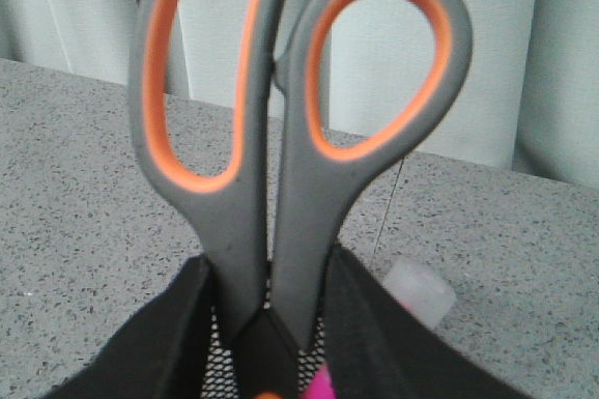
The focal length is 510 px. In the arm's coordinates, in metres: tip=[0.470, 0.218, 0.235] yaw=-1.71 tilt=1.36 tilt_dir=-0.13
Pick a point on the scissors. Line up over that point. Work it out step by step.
Scissors: pixel (323, 176)
Where the gripper would land: (274, 290)
Offset right in the picture ≈ 0.011 m
Offset up in the picture ≈ 0.001 m
Picture right, in the arm's axes = (cos(yaw), sin(yaw)) = (cos(-1.71), sin(-1.71)) = (-0.139, -0.990)
Picture up, in the arm's axes = (-sin(yaw), cos(yaw)) = (0.990, -0.139)
Move = offset right × picture right + offset up × picture up = 0.011 × (-0.139, -0.990) + 0.001 × (0.990, -0.139) = (-0.001, -0.011) m
Goal = tip + move = (0.470, 0.218) + (-0.001, -0.011) = (0.469, 0.207) m
Length of the move = √((-0.001)² + (-0.011)²) = 0.011 m
Lined up before moving (within 0.02 m)? 0.011 < 0.02, so yes
